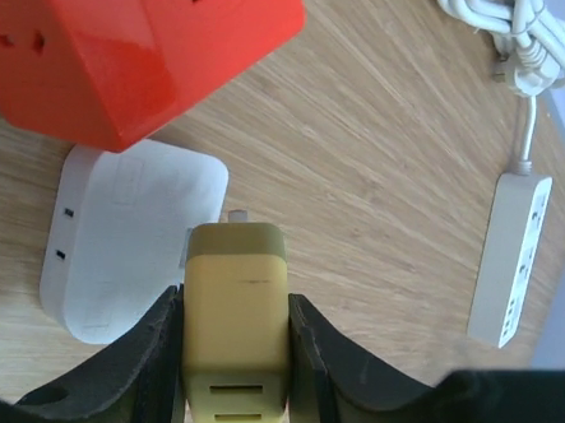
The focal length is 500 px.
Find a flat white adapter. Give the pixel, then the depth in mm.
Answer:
[132,242], 149 mm

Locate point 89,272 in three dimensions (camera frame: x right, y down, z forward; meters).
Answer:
(-0.055, 0.017, 0.140)

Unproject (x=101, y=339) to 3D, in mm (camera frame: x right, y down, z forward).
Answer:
(-56, 39, 148)

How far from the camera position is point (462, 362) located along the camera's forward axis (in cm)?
49.5

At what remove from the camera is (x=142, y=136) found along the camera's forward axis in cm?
9.7

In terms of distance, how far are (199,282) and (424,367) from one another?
0.342 m

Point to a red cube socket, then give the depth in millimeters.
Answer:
[106,18], 85 millimeters

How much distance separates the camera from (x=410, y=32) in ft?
0.904

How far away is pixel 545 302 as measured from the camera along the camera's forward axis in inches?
28.36

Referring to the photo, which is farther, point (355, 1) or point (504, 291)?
point (504, 291)

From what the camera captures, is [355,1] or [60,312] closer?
[60,312]

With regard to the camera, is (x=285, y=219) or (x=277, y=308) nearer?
(x=277, y=308)

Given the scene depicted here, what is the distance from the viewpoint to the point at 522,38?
1.047 ft

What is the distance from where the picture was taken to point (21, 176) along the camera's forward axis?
13.5 cm

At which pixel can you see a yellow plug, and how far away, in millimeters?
[236, 312], 120 millimeters

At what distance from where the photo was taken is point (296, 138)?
22.4 centimetres

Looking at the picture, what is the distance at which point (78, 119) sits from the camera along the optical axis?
97mm

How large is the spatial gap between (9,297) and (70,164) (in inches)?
1.71

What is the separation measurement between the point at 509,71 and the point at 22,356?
34.6 centimetres

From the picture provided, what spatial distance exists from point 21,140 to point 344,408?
11.5 centimetres
